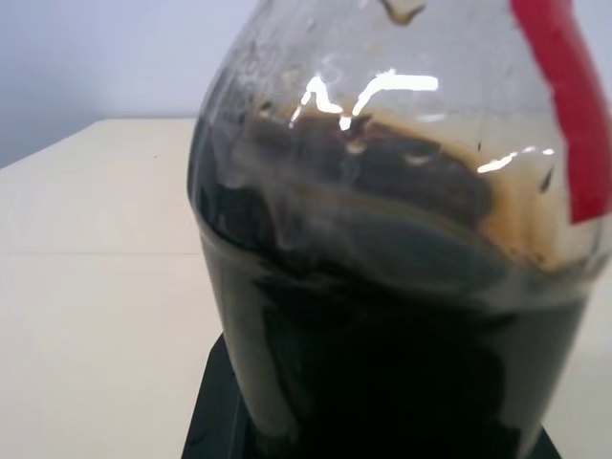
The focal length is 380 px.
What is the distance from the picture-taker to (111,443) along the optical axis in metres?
0.136

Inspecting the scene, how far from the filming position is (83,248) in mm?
270

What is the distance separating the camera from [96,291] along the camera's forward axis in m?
0.222

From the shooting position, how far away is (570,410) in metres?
0.157

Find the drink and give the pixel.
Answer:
(383, 334)

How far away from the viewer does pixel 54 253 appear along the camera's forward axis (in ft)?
0.869

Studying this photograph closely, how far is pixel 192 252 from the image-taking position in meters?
0.251

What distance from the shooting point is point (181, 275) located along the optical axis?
0.231 m

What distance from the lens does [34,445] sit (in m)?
0.137
